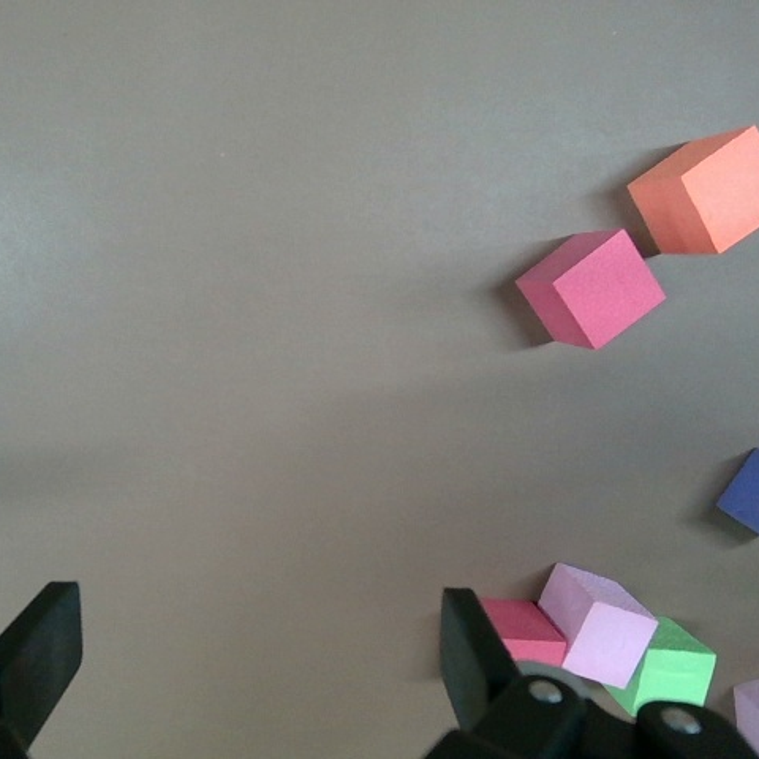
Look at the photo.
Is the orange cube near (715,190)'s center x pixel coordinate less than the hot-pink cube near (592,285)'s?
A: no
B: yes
A: no
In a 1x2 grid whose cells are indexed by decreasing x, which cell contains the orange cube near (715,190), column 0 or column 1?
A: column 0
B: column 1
A: column 0
